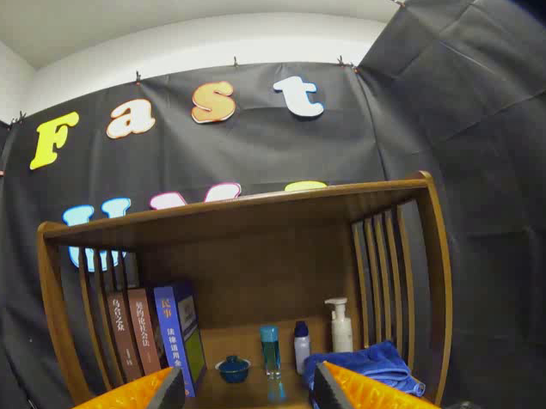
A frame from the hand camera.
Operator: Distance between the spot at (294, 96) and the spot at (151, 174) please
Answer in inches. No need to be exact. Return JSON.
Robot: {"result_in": 31}
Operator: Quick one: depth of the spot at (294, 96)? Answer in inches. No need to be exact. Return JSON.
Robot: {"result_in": 51}
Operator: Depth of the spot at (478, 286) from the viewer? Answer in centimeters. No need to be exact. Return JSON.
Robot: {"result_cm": 73}
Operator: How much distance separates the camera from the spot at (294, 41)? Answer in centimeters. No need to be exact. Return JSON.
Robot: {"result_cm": 160}
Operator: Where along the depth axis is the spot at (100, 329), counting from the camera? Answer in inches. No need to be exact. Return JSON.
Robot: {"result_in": 16}
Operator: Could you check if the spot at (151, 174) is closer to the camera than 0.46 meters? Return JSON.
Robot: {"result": false}
